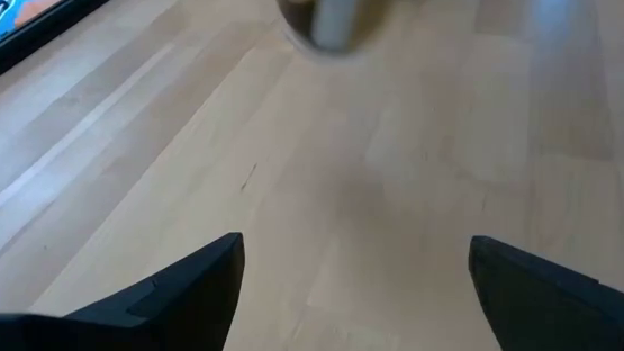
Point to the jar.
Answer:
[333, 10]

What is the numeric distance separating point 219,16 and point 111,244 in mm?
279

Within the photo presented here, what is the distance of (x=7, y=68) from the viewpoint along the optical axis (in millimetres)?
373

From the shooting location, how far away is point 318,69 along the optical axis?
306 millimetres

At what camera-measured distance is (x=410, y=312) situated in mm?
167

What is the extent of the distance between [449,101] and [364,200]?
4.18 inches

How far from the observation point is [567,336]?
0.067 metres

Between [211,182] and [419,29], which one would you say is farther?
[419,29]

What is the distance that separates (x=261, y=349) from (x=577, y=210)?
17.7 centimetres

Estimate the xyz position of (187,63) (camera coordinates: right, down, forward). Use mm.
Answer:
(-115, -103, 339)

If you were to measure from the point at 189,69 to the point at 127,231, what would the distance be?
17.1cm

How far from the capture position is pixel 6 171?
269mm

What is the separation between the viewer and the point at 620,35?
287 mm

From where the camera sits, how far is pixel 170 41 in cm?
37.1

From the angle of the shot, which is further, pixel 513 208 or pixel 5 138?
pixel 5 138

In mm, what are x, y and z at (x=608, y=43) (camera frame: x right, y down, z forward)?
(231, -103, 282)

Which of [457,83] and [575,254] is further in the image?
[457,83]

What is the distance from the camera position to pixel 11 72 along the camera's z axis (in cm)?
36.9
